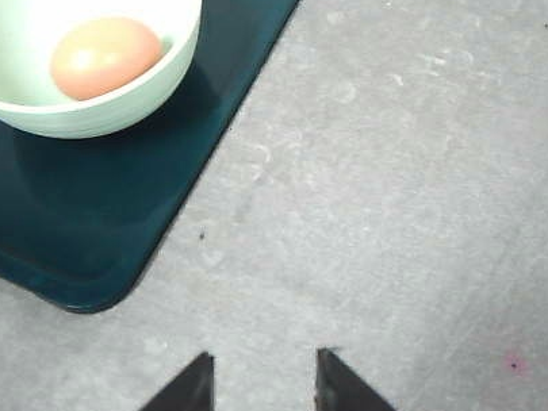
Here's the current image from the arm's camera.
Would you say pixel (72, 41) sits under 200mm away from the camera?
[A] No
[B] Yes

A

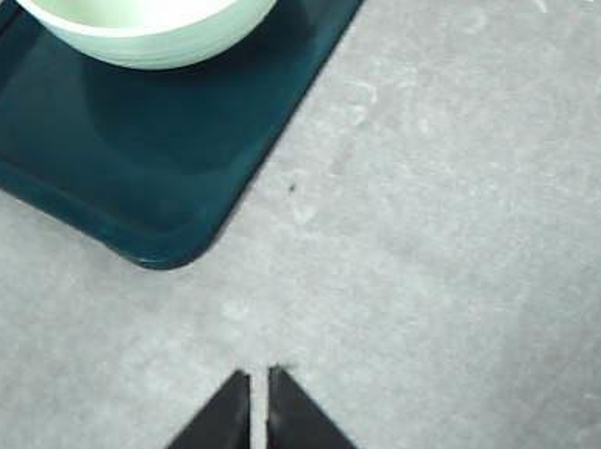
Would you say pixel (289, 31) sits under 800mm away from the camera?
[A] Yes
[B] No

A

